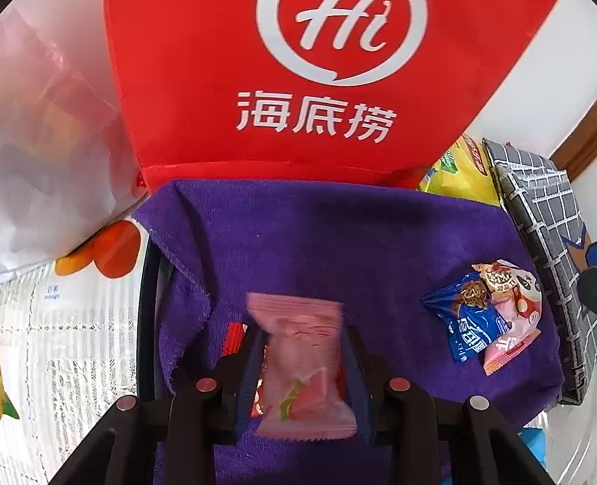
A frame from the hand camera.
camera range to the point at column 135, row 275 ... 0.166 metres.
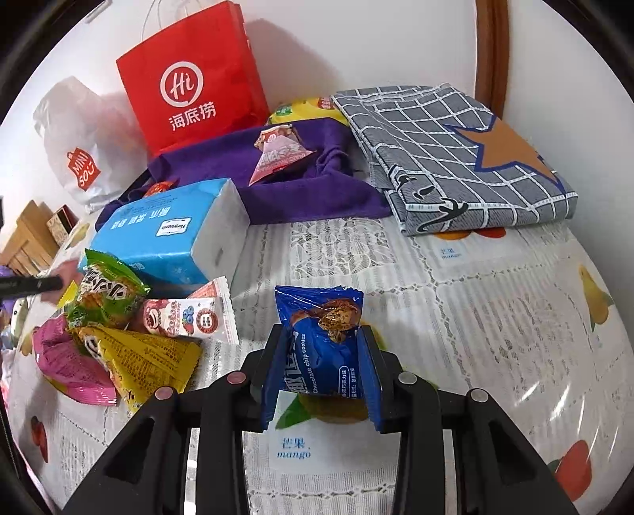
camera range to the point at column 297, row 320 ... 0.117 metres.
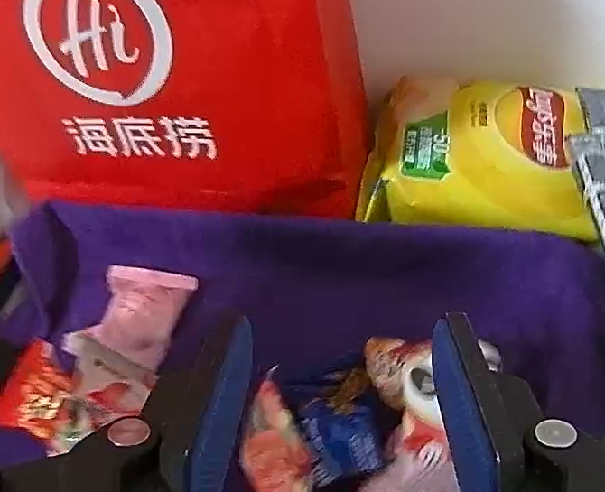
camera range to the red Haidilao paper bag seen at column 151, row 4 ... 0.220 metres.
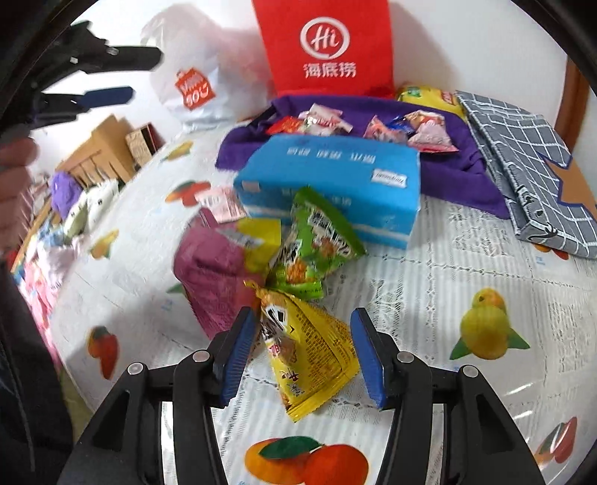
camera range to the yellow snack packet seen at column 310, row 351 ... 0.116 metres.
